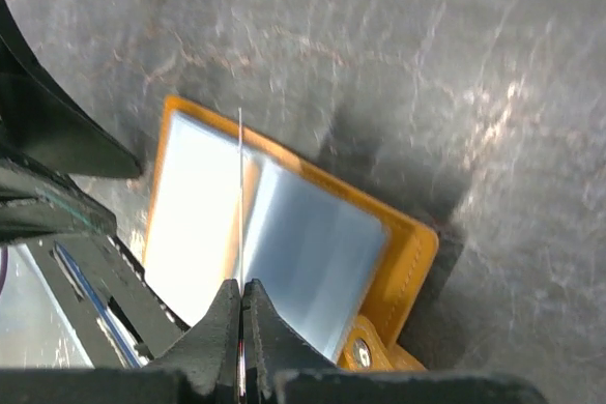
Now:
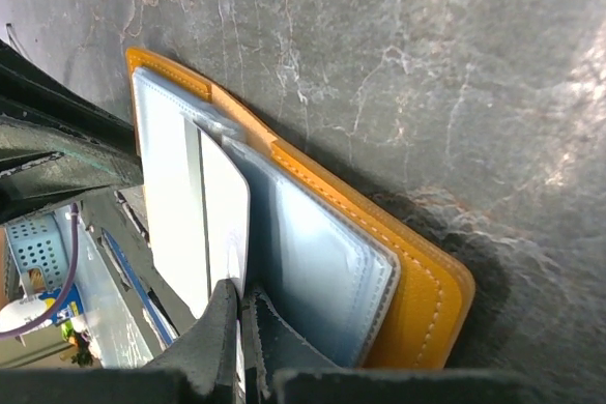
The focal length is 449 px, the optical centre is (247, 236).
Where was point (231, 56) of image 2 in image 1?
[274, 114]
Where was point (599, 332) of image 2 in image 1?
[503, 285]
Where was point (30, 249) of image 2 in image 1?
out of view
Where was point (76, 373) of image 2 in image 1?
on the gripper
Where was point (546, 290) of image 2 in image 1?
[478, 266]
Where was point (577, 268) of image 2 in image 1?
[495, 253]
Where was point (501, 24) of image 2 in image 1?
[468, 131]
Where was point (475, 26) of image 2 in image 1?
[454, 129]
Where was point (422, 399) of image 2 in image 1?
on the gripper
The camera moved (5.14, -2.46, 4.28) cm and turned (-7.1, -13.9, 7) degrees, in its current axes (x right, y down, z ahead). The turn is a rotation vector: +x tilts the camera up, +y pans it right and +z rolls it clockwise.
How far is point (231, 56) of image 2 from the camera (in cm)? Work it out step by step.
Same point in image 1: (274, 114)
Lens distortion: small
Without the rotation = (274, 114) rotated by (7.1, 13.9, -7) degrees = (370, 35)
Disparity in x = 370 - 231 = 139 px
Pixels from centre = 370 - 247 = 123 px
Depth = (focal length * move right - pixels from centre * move ahead) / disparity = (449 * 5.14 - 123 * 4.28) / 139 = (2307.86 - 526.44) / 139 = 1781.42 / 139 = 12.8 cm
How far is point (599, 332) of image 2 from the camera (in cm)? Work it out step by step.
Same point in image 1: (503, 285)
Lens distortion: small
Without the rotation = (503, 285) rotated by (7.1, 13.9, -7) degrees = (675, 188)
Disparity in y = 188 - 332 = -144 px
Pixels from centre = 188 - 236 = -48 px
Depth = (focal length * move down - pixels from centre * move ahead) / disparity = (449 * (-2.46) - (-48) * 4.28) / (-144) = (-1104.54 - (-205.44)) / (-144) = -899.1 / (-144) = 6.2 cm
